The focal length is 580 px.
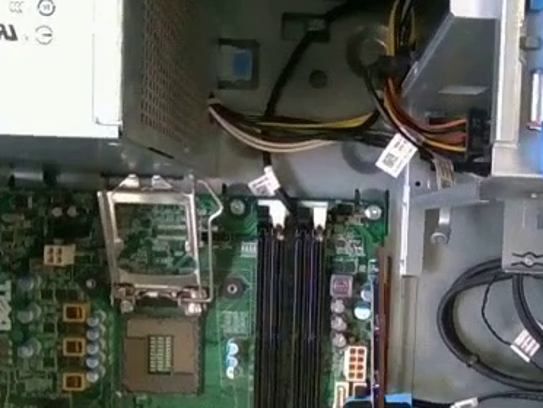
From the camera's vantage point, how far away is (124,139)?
0.175 metres

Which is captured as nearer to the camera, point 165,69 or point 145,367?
point 165,69

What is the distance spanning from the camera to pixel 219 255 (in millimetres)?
311

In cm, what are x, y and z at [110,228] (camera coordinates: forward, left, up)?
(30.1, 8.0, -1.3)

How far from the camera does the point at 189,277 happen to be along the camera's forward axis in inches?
11.96

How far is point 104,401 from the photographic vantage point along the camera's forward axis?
314mm

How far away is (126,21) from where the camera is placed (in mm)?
175

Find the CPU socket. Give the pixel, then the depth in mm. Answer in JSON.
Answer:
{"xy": [162, 342], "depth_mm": 311}

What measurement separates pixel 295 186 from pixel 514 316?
5.69 inches

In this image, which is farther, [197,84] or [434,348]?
[434,348]

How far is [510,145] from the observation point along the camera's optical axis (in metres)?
0.159

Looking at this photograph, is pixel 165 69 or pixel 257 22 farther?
pixel 257 22

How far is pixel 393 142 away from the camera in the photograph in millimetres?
279

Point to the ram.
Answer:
[380, 331]

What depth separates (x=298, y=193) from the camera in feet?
1.043

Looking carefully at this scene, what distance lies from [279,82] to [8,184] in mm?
155

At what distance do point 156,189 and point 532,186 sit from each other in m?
0.179

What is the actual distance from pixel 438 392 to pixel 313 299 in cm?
9.4

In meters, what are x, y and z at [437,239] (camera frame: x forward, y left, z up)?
(0.281, -0.083, -0.017)
